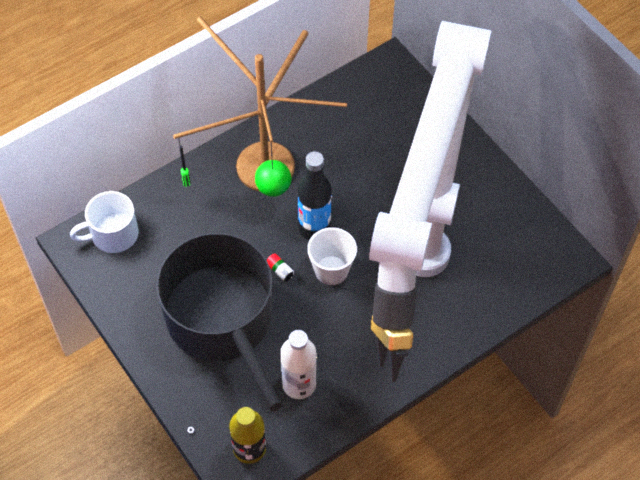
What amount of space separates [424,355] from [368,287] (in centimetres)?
16.8

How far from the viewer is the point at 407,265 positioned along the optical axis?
180.1cm

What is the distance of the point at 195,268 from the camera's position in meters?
2.259

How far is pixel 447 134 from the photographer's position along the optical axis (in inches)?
73.26

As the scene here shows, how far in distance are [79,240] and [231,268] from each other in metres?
0.286

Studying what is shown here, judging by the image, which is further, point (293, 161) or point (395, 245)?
point (293, 161)

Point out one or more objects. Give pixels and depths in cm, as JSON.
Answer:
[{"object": "bottle", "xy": [248, 435], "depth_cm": 199.4}, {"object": "pot", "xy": [219, 301], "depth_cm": 223.8}]

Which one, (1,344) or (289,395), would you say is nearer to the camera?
(289,395)

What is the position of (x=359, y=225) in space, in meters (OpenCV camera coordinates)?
(0.075, -0.027, 2.325)

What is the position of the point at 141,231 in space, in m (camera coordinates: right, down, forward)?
(-0.336, -0.016, 2.317)

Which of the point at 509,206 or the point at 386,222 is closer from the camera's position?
the point at 386,222

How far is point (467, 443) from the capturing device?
2.865 m

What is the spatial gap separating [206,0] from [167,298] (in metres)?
1.542

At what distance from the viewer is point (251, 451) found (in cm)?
203.8

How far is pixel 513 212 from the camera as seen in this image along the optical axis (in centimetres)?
234.2

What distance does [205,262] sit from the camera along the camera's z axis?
225.6 centimetres

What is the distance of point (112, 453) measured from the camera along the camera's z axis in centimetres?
284.9

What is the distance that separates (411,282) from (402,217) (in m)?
0.099
